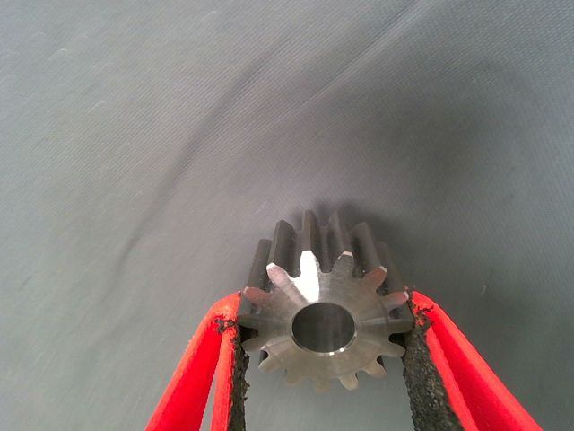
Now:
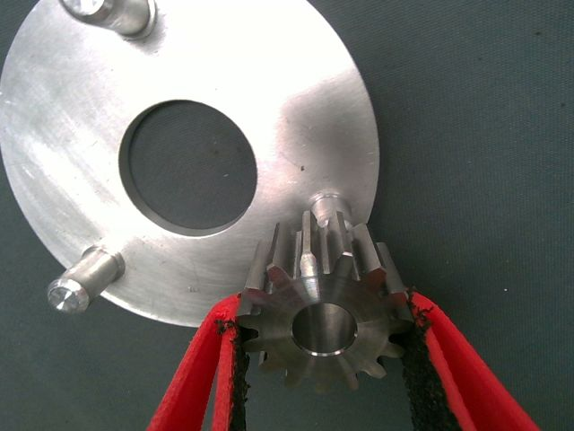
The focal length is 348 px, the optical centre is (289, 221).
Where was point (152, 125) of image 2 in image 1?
out of view
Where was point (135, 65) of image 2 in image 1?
out of view
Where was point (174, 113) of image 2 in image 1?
out of view
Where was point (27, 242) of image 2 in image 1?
out of view
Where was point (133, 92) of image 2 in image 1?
out of view
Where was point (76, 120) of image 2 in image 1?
out of view
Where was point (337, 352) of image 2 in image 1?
moved
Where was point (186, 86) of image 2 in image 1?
out of view
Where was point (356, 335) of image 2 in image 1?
moved
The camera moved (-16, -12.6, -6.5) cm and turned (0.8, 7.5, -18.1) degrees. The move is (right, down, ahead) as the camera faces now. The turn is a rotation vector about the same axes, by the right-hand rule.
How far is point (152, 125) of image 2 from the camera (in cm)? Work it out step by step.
In image 1: out of view, so can't triangulate
Estimated depth ≈ 12.6 cm
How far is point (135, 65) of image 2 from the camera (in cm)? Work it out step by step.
In image 1: out of view, so can't triangulate
Estimated depth ≈ 11.3 cm
